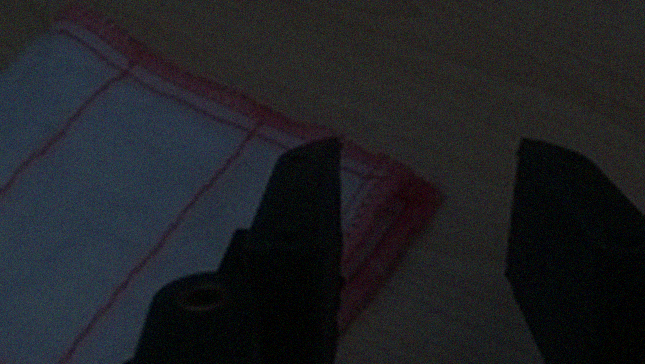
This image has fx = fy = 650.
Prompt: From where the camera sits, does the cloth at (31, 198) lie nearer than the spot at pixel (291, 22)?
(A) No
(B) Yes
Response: B

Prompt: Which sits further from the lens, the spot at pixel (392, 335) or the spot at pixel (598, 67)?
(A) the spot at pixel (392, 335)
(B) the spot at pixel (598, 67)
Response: B

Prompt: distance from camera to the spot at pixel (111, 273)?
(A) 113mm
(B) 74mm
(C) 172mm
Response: C

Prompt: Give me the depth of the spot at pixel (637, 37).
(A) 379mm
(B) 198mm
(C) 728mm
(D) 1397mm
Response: B

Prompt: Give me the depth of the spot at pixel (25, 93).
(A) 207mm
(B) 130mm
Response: A

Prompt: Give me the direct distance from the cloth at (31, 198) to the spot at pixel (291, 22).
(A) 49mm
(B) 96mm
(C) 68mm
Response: B

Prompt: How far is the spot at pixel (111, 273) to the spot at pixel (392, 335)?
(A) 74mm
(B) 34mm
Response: A

